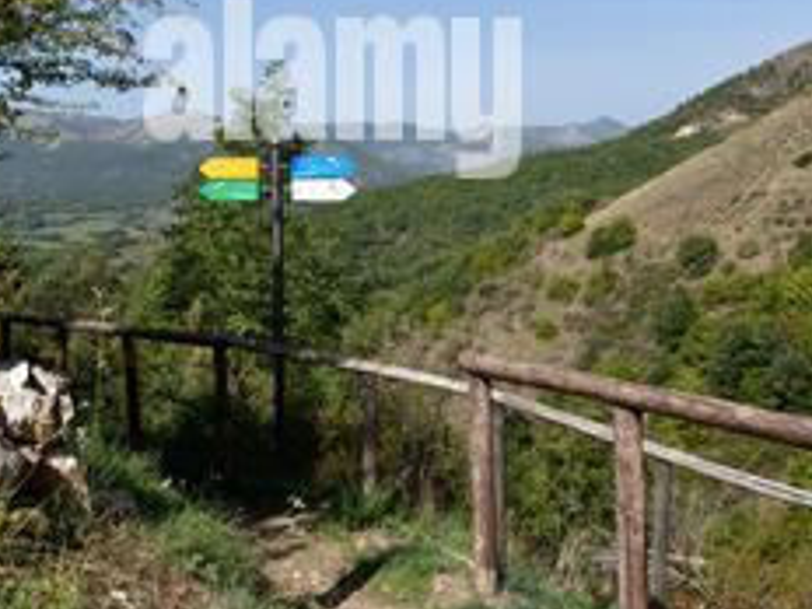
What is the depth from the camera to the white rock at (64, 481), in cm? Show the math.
Edges: (40, 459), (88, 510)
Physical size parallel to the image plane ≈ 25.9 cm
Apparent size = √((88 - 40)² + (510 - 459)²) = 70 px
Focal length ≈ 1200 px
Distance = focal length · physical size / apparent size = 1200 · 25.9 / 70 = 444.0 cm
